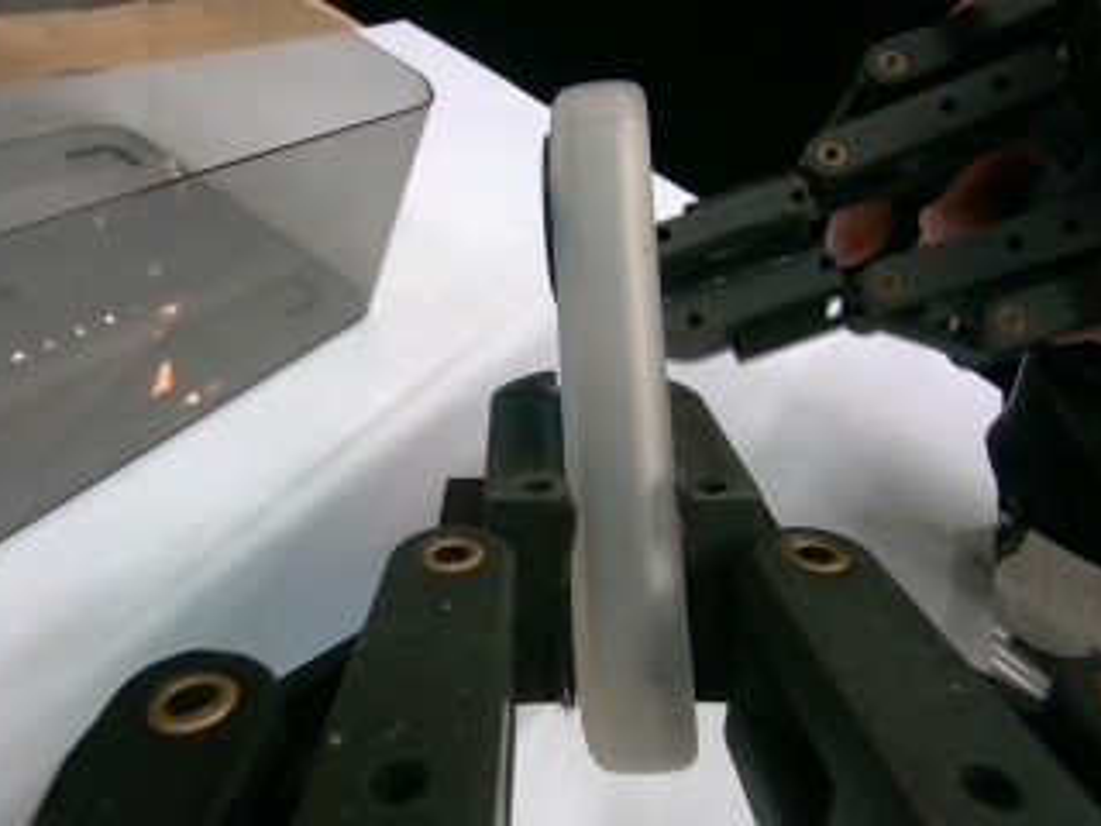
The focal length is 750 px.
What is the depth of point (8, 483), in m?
0.192
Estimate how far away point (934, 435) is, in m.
0.417
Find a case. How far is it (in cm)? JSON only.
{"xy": [614, 345], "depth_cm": 8.4}
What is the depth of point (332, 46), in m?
0.278
